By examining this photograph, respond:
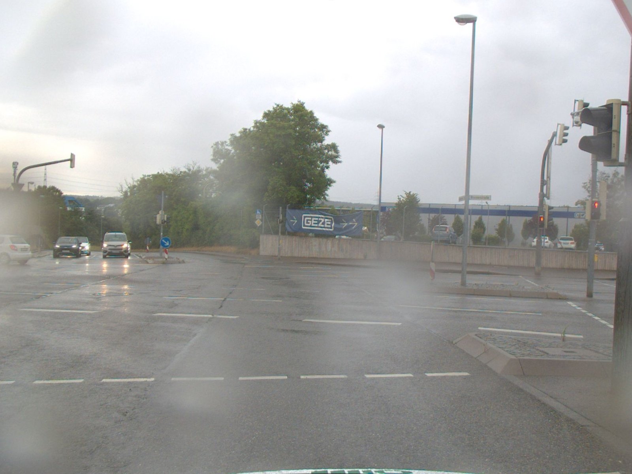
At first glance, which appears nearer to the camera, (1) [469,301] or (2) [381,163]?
(1) [469,301]

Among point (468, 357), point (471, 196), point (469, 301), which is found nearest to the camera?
point (468, 357)

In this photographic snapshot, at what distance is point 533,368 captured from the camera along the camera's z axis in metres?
7.17

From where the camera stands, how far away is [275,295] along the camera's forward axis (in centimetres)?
1706

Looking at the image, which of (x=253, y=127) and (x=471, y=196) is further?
(x=253, y=127)

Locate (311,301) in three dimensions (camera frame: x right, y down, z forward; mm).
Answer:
(-122, 1482, 15397)

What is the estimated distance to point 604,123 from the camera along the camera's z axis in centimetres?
635

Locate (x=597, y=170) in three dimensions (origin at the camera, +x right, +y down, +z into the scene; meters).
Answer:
(2.90, -0.65, 6.50)

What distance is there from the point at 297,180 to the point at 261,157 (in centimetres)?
328

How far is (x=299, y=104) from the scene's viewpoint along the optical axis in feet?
163

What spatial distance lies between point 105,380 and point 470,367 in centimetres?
414

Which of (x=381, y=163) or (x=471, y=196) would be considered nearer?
(x=471, y=196)

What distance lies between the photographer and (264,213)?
47.2 meters

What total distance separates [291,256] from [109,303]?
30149mm

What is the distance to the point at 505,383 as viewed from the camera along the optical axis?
22.3ft

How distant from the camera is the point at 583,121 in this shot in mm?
6459

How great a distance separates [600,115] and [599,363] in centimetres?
288

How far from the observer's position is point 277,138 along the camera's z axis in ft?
154

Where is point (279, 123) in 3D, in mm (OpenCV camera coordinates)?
(-2766, -8237, 48292)

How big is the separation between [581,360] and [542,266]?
27782mm

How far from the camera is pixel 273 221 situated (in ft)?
165

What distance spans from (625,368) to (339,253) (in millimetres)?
35565

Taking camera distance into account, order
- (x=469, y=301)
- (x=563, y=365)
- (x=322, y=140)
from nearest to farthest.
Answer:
1. (x=563, y=365)
2. (x=469, y=301)
3. (x=322, y=140)
